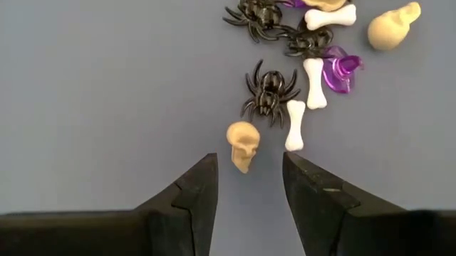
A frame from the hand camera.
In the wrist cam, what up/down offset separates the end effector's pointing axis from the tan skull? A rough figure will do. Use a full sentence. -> To line the gripper up with the tan skull in its own frame, it must move 1 cm up.
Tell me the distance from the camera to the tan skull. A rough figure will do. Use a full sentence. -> From the viewpoint of this photo, the tan skull is 11 cm away.
